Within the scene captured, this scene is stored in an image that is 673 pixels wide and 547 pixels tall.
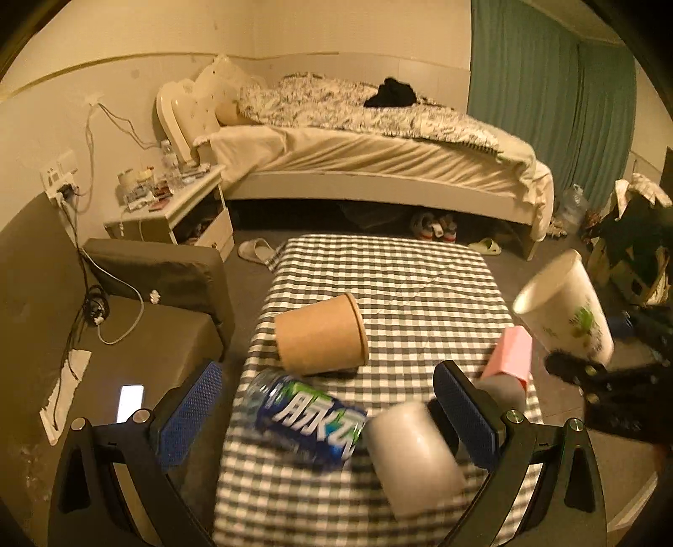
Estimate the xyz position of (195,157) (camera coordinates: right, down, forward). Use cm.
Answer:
(-69.8, -69.9, 113.1)

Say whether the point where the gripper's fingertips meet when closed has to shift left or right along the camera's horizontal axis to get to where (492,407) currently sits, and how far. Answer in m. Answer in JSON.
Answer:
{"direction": "right", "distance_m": 0.058}

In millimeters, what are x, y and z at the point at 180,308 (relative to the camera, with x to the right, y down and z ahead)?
(-410, 57, 643)

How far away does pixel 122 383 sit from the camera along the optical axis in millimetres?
455

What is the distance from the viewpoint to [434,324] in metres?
0.346

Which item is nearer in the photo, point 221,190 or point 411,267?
point 411,267

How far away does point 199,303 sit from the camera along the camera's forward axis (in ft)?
2.088

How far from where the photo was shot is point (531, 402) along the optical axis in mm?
241

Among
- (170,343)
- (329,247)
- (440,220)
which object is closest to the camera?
(329,247)

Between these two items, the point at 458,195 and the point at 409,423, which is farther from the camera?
the point at 458,195

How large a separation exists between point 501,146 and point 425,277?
104.0 cm

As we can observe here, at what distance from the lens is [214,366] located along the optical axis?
0.330 ft

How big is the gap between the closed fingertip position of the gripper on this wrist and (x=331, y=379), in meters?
0.177

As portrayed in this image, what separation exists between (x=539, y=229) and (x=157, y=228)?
1.826 meters

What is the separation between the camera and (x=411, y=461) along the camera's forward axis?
169 mm

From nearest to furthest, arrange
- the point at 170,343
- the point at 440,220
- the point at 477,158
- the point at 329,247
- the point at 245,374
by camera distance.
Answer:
the point at 245,374 → the point at 329,247 → the point at 170,343 → the point at 477,158 → the point at 440,220

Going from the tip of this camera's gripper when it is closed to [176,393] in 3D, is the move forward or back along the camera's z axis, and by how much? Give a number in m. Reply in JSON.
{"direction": "back", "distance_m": 0.054}

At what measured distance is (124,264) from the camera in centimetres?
59.5

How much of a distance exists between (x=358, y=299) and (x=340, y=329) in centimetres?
13.4

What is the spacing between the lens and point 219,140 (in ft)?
3.471

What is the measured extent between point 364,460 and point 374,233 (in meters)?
1.334

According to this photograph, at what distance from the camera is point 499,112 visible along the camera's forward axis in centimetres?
178.2

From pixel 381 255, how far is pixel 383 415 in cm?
30.6

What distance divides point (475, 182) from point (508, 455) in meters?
1.336

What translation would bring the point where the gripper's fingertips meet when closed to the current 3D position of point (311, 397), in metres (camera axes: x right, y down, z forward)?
(-0.013, 0.062, 0.084)

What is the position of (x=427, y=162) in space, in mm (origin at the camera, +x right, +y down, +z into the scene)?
(470, -580, 1031)

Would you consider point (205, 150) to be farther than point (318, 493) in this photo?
Yes
